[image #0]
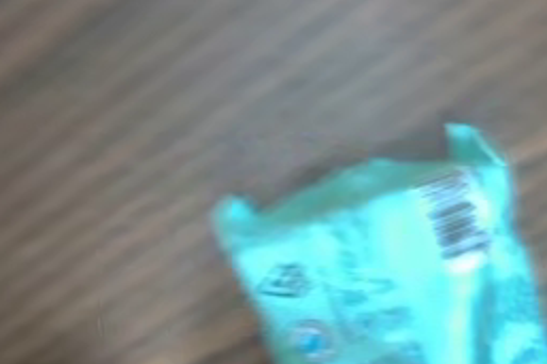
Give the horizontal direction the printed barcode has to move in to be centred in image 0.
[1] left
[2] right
[1]
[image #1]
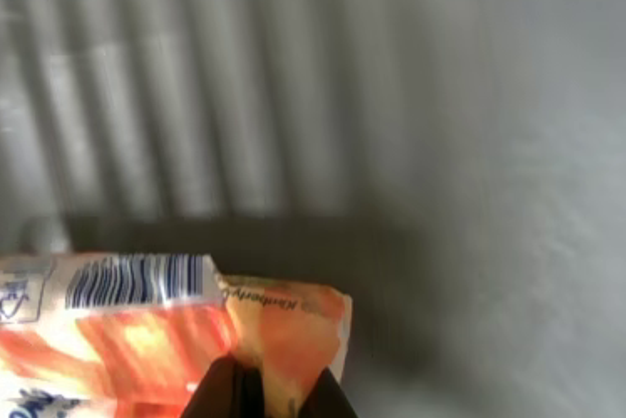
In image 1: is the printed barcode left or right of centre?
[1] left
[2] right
[1]
